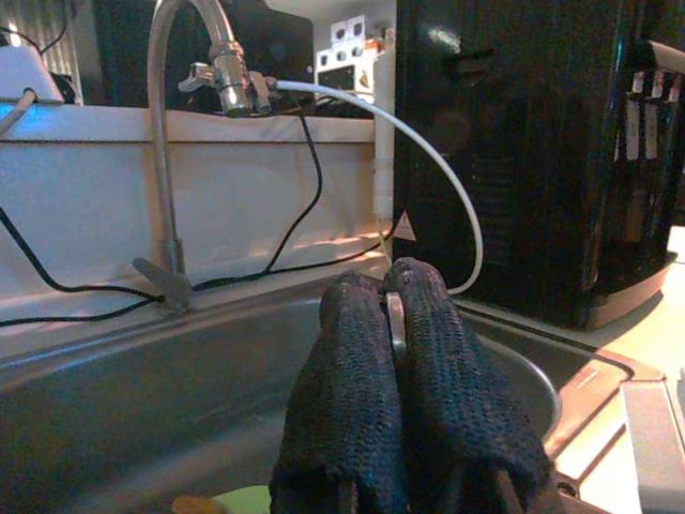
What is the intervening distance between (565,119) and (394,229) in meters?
0.27

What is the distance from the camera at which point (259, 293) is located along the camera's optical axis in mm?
573

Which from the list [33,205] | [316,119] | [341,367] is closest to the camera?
[341,367]

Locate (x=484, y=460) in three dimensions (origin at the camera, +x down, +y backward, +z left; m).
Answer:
(0.025, -0.055, -0.018)

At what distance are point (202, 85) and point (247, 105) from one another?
37mm

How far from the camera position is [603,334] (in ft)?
1.55

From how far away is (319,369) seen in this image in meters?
0.07

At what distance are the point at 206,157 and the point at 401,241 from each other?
28.9 centimetres

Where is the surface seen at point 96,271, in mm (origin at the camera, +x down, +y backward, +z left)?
(9, -488, 289)

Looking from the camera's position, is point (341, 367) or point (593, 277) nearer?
point (341, 367)

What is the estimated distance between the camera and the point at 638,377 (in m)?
0.39

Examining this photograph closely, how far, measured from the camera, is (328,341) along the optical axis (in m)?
0.07

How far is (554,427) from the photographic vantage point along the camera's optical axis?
32.5cm

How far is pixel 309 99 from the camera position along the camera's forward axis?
2.048ft

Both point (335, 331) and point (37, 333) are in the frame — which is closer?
point (335, 331)

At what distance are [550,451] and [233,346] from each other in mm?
361

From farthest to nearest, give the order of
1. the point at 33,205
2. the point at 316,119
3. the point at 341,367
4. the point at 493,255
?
the point at 316,119, the point at 493,255, the point at 33,205, the point at 341,367

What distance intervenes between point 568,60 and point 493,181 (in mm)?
142

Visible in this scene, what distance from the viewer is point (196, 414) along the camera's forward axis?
505mm

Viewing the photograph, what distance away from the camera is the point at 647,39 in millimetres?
413

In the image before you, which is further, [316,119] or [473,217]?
[316,119]

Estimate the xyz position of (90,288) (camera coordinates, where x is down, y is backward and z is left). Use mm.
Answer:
(26, -444, 269)

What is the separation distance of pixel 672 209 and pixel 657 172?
86 mm
